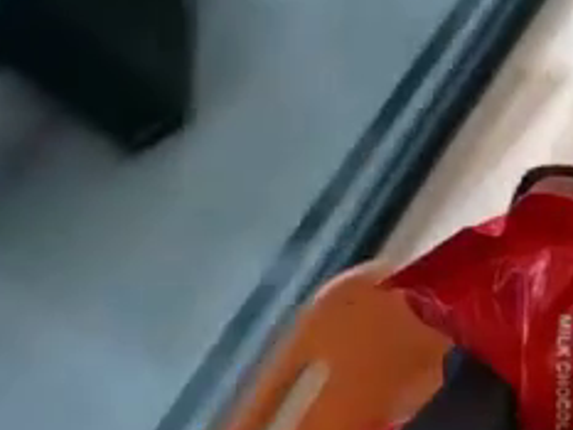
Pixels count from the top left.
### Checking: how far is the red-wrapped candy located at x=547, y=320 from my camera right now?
~8.3 centimetres

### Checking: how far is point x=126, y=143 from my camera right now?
~245.5 centimetres

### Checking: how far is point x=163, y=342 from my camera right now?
~197.7 centimetres

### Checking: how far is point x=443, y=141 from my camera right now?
~45.2 centimetres

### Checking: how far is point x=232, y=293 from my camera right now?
~190.3 centimetres

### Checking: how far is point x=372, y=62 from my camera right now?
~202.2 centimetres

